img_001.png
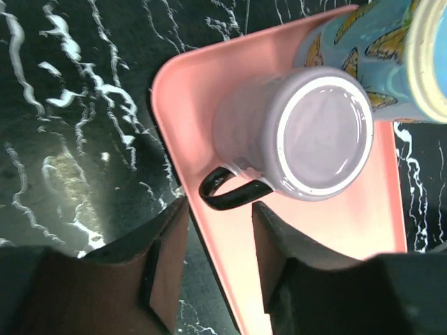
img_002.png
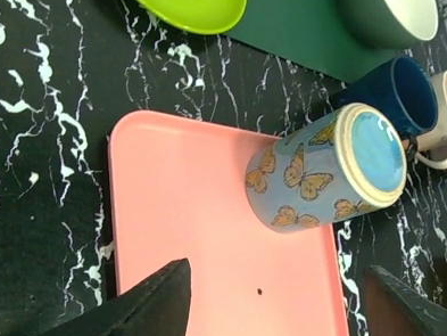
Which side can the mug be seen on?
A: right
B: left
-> A
